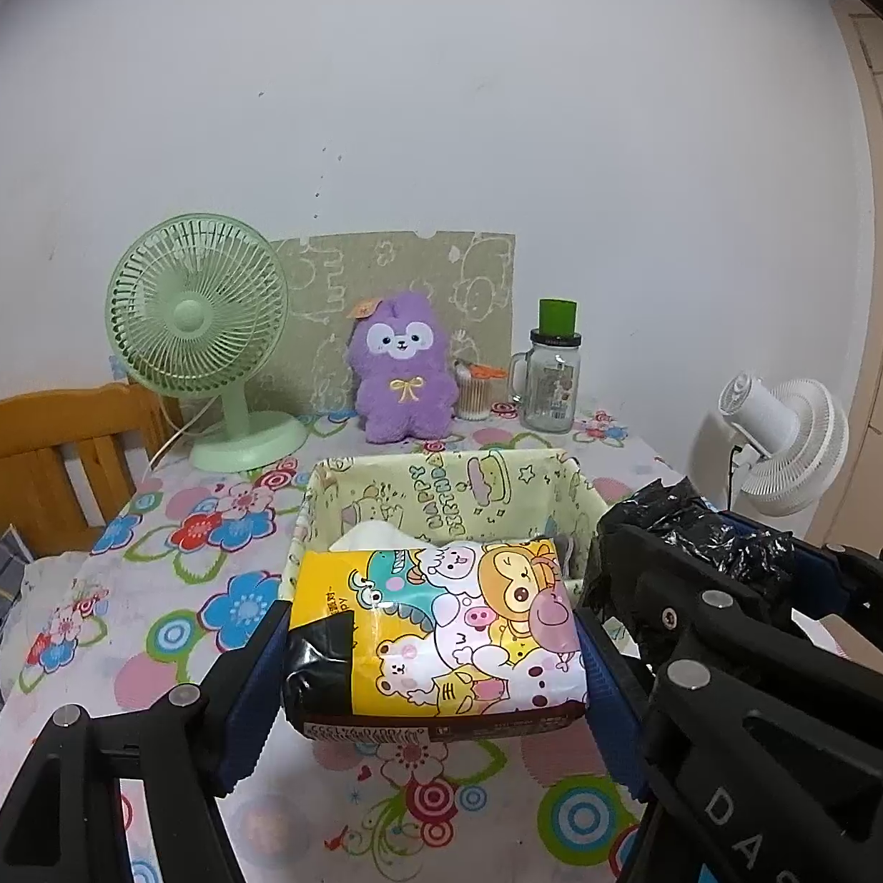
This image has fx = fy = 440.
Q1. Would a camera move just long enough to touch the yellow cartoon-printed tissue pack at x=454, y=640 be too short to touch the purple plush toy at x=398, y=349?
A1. yes

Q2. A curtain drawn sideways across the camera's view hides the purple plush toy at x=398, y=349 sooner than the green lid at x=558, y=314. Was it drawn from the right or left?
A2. left

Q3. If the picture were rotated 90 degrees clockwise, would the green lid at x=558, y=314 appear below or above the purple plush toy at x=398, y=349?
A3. below

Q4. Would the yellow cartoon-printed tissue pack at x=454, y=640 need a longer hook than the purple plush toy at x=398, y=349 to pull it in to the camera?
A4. no

